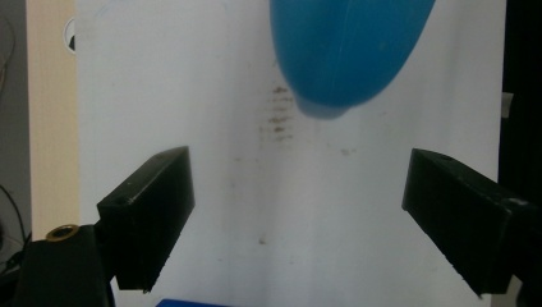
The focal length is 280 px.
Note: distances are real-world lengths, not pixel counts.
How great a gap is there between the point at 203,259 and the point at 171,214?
0.931ft

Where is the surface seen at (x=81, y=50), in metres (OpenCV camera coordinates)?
(-0.243, -0.132, 0.352)

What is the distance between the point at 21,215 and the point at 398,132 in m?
1.512

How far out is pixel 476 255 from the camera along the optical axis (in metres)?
0.072

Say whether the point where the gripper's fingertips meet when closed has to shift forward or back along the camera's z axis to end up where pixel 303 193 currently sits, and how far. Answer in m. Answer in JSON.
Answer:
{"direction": "forward", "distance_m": 0.210}

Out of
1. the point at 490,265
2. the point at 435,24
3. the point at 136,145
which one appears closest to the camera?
the point at 490,265

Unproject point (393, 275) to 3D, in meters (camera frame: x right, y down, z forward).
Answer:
(0.139, 0.139, 0.314)

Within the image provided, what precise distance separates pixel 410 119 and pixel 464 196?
0.842 ft

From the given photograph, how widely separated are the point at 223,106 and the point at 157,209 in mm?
264

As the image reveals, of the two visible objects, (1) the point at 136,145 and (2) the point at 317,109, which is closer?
(2) the point at 317,109

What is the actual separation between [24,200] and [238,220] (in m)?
1.313

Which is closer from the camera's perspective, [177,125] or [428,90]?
[428,90]

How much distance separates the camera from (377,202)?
31.3 cm

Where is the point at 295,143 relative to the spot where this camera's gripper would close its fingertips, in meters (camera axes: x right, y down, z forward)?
(0.019, -0.019, 0.209)

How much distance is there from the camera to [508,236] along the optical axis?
0.064m

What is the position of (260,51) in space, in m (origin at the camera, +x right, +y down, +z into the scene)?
(-0.013, -0.119, 0.323)

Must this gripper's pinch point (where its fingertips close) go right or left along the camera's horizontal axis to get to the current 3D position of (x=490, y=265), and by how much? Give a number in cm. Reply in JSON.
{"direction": "right", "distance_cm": 4.4}

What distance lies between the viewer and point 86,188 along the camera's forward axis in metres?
0.360

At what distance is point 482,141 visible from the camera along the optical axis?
29.7 cm

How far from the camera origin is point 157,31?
338mm

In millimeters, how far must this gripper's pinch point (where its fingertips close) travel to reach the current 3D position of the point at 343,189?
219

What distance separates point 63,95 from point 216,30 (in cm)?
23.5

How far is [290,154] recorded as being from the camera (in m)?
0.323

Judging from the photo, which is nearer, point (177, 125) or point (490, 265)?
point (490, 265)

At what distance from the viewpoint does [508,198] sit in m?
0.066

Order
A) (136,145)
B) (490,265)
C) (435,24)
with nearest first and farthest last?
1. (490,265)
2. (435,24)
3. (136,145)

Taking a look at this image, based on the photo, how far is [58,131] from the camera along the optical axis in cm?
38.0
